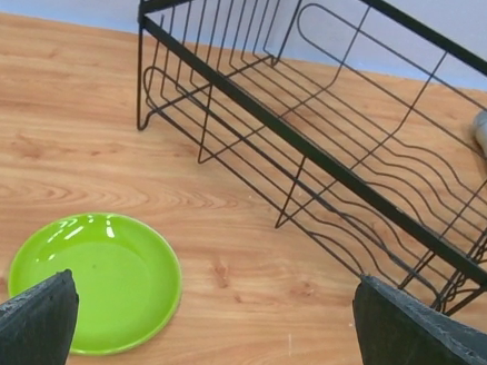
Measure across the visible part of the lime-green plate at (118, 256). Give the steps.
Real size ≈ 14.9 cm
Edges: (43, 227), (157, 331)
Apparent size = √((157 − 43)² + (331 − 227)²) = 154 px
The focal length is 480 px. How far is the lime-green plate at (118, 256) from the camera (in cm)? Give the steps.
Distance = focal length × real size / apparent size = 480 × 14.9 / 154 = 46.4 cm
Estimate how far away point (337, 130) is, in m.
0.672
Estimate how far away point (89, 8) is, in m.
0.703
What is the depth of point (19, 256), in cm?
43.3
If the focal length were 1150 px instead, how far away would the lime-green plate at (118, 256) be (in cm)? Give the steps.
Distance = focal length × real size / apparent size = 1150 × 14.9 / 154 = 111.3 cm
